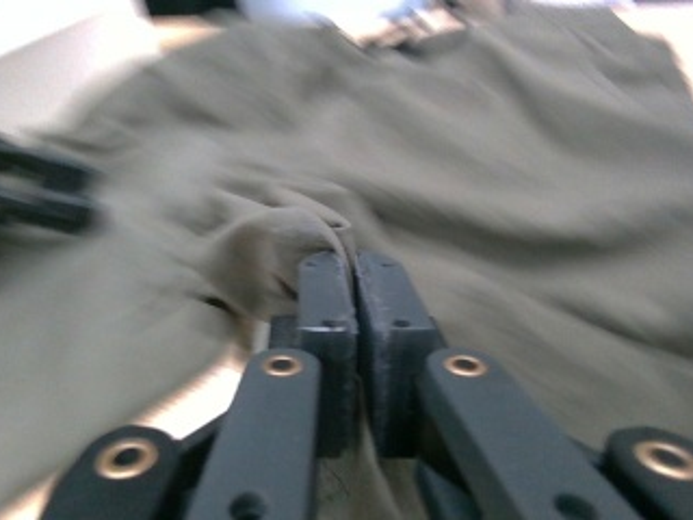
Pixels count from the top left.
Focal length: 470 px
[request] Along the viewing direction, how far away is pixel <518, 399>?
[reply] about 6.4 centimetres
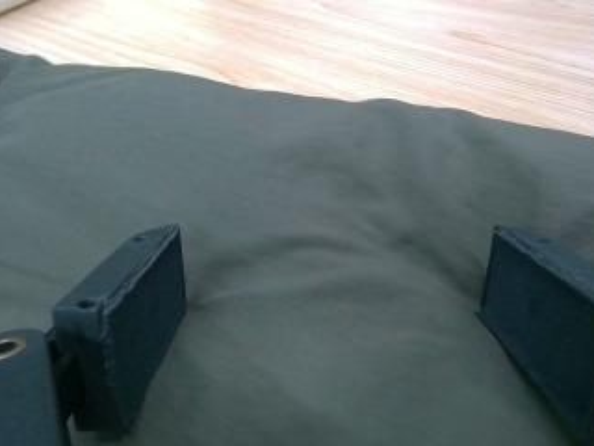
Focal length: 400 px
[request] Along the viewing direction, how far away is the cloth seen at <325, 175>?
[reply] about 16.1 centimetres
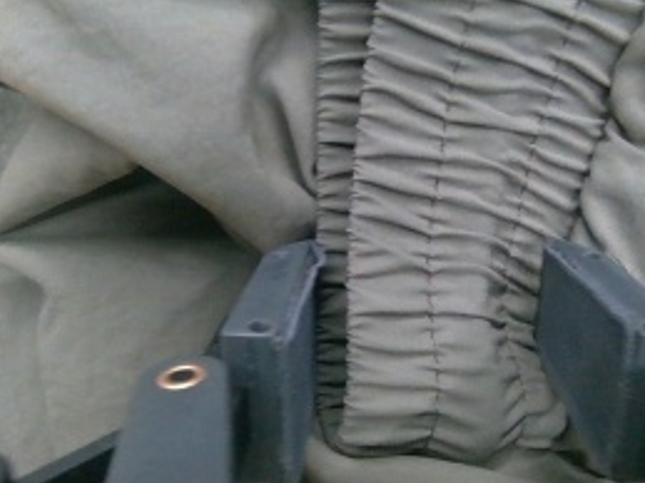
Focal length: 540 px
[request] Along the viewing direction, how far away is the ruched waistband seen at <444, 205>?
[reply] about 10.4 centimetres
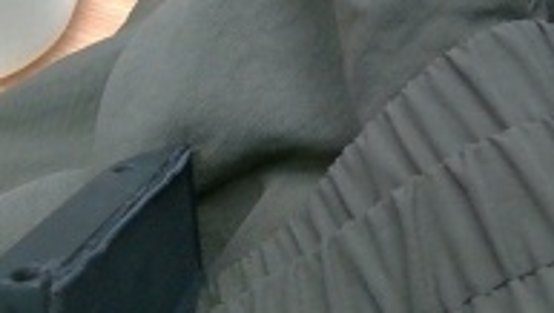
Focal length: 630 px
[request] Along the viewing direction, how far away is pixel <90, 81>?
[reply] about 17.1 centimetres
